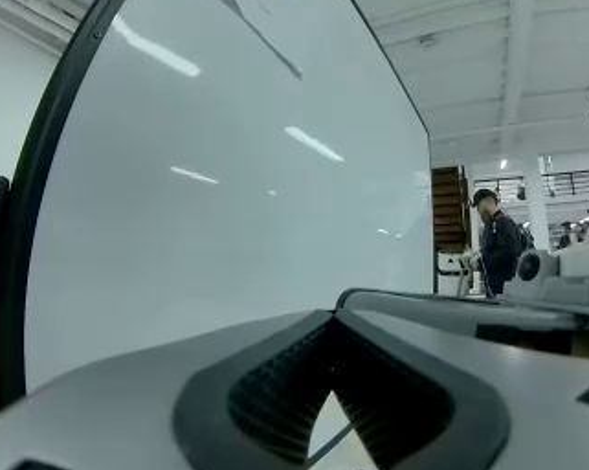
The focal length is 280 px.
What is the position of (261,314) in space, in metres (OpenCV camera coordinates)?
(-0.030, 0.072, 0.252)

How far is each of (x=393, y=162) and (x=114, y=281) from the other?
1.656 ft

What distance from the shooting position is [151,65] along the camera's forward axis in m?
0.16

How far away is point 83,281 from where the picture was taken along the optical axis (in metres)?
0.14

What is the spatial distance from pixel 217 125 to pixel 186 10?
9.7 centimetres

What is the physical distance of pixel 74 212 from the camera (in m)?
0.14

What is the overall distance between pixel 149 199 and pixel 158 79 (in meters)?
0.08

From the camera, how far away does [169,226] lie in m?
0.18

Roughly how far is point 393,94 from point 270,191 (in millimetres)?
457

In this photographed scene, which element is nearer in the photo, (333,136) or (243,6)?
(243,6)

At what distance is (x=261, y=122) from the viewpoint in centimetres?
24.2

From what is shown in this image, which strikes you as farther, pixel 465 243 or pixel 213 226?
pixel 465 243

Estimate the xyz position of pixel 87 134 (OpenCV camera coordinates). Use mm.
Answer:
(-120, -51, 135)

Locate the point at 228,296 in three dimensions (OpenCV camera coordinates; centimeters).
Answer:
(-5.3, 4.9, 22.4)

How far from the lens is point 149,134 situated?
0.543ft

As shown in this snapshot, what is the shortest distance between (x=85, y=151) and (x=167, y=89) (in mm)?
71

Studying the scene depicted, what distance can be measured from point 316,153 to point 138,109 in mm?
200

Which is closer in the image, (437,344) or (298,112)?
(437,344)

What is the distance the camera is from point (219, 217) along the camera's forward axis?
0.701ft

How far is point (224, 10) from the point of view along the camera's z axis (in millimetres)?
194

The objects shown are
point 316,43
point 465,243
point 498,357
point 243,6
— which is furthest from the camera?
point 465,243

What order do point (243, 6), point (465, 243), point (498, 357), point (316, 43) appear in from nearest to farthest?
point (498, 357) → point (243, 6) → point (316, 43) → point (465, 243)

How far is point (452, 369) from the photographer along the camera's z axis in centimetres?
6.3
